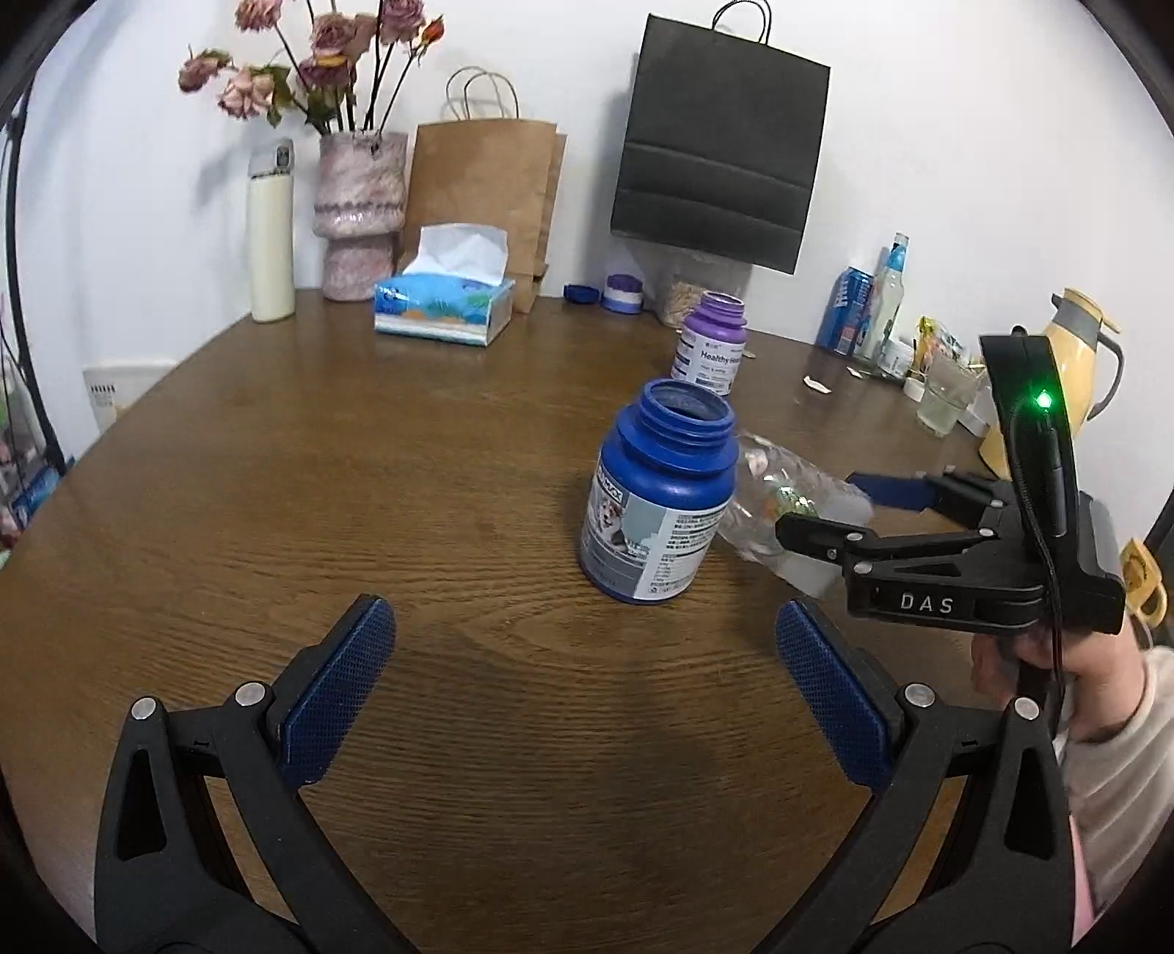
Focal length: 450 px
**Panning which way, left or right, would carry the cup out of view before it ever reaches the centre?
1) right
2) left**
2

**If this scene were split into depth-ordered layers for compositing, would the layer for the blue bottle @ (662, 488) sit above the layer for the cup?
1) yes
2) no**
1

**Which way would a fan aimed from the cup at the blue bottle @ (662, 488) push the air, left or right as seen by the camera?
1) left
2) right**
1

